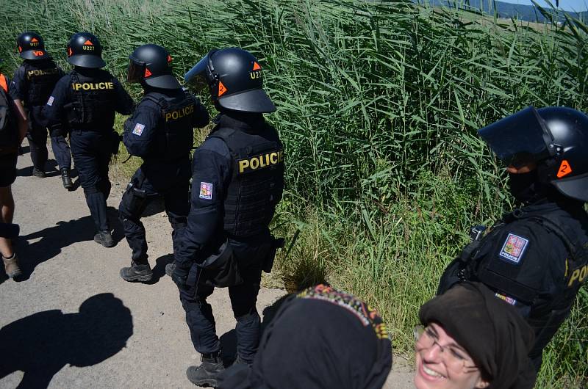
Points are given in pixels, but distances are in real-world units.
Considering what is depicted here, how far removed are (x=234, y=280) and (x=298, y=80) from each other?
2.54 m

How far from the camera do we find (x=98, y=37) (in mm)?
9305

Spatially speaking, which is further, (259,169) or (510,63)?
(510,63)

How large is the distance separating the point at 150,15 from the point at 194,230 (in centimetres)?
633

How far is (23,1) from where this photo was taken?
11.6 m

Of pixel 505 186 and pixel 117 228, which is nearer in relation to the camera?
pixel 505 186

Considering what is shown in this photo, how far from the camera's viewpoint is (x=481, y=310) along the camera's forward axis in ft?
4.54

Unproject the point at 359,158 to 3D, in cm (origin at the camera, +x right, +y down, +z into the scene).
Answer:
(59, -32, 425)

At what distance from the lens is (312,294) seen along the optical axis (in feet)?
4.03

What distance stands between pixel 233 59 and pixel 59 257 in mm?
3195

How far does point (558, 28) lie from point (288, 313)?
11.2 feet

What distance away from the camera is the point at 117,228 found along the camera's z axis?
212 inches

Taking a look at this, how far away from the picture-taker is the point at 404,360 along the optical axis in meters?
3.29

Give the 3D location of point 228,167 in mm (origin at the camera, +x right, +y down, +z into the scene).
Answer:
(-373, -152, 2646)

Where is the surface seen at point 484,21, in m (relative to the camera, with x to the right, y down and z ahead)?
(1.58, -1.43, 3.87)

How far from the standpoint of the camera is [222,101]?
8.87ft

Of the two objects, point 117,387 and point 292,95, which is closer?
point 117,387

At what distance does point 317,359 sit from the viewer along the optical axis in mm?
1076

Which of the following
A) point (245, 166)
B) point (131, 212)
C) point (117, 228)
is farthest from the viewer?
point (117, 228)

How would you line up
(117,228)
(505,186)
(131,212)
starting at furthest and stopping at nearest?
(117,228), (131,212), (505,186)

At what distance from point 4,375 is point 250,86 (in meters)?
2.61

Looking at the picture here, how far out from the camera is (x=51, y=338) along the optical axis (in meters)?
3.59

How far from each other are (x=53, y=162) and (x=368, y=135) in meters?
5.42
